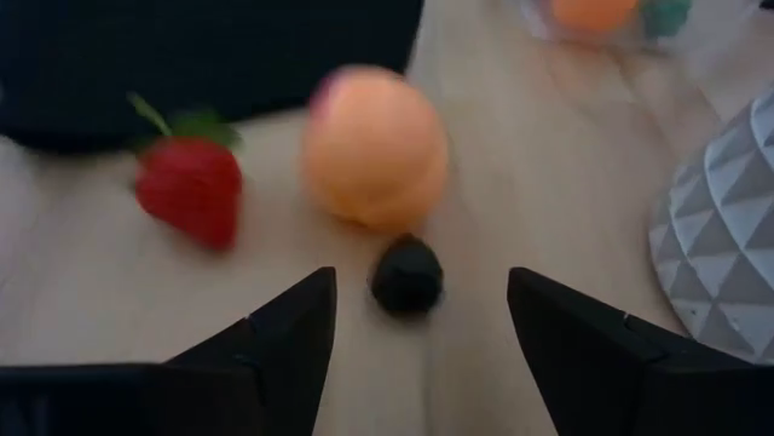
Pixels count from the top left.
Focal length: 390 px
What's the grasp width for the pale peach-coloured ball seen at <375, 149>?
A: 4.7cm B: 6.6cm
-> A
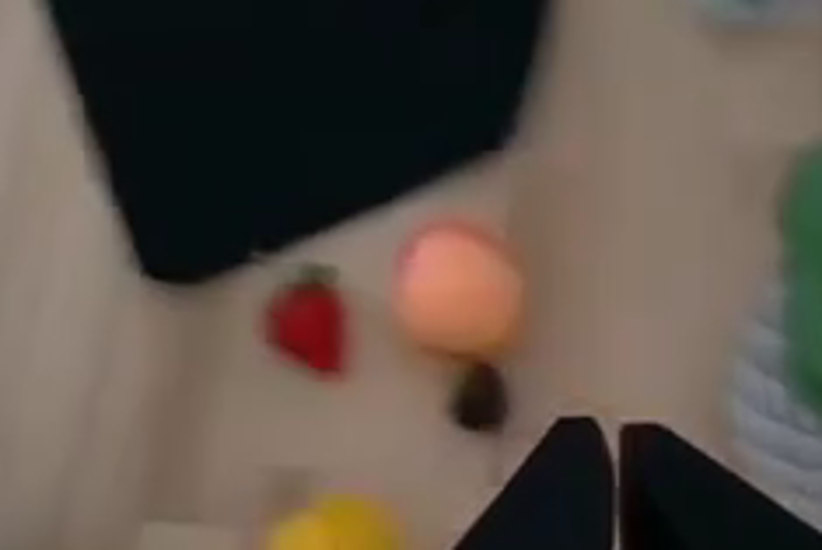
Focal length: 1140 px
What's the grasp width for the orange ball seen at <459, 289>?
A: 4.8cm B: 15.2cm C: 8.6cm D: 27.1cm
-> A
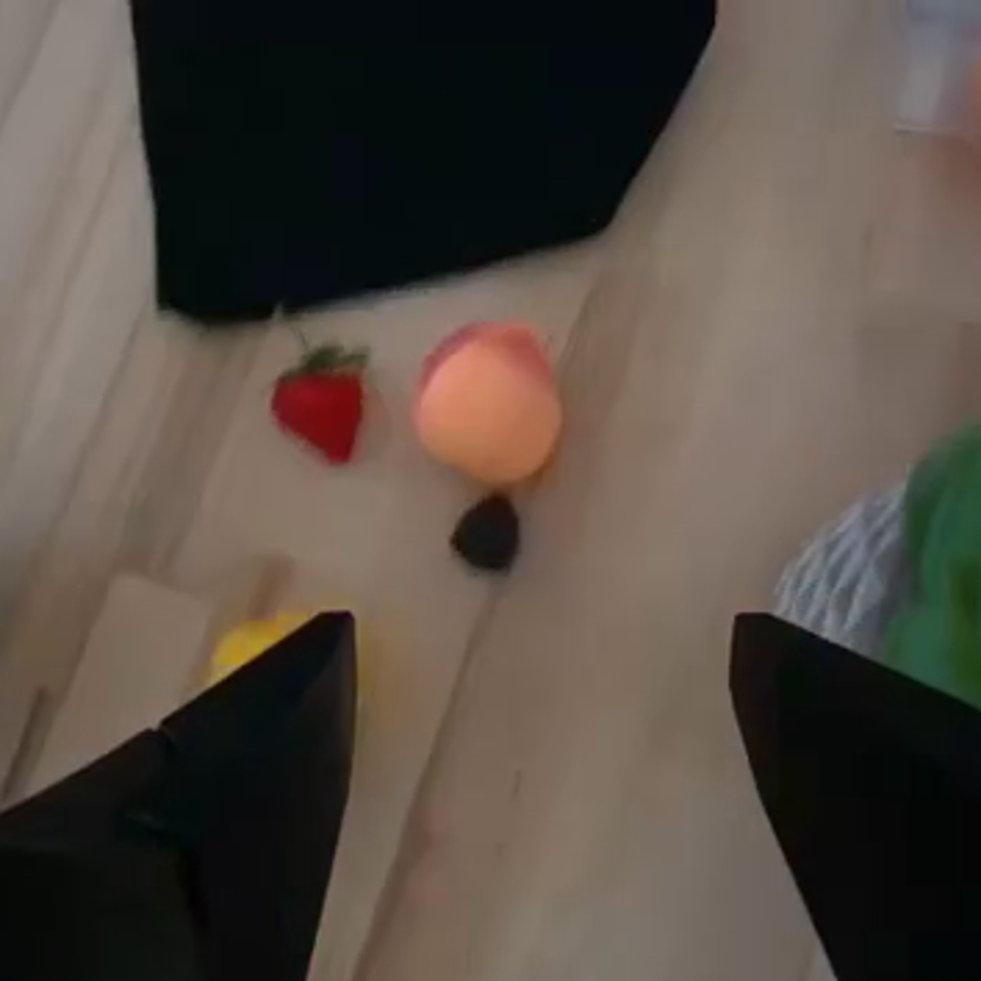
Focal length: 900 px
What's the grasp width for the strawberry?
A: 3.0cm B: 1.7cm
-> A
